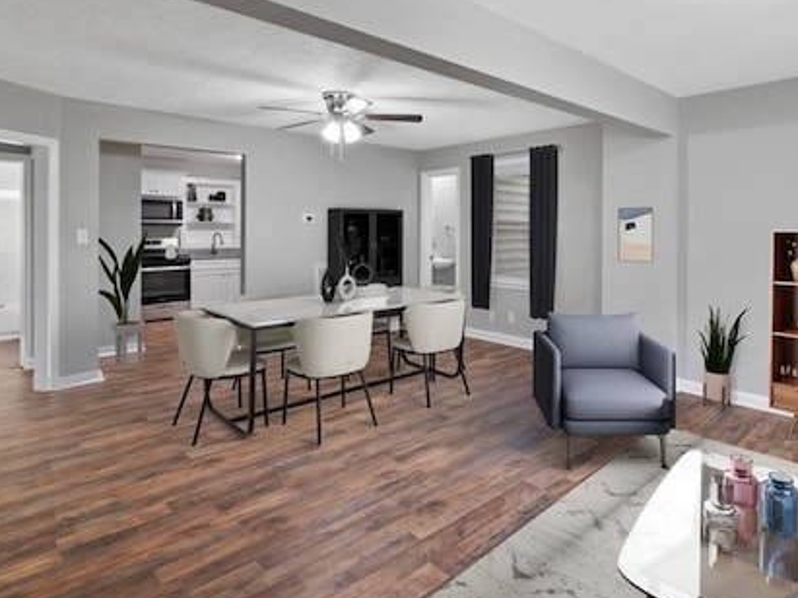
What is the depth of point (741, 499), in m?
1.869
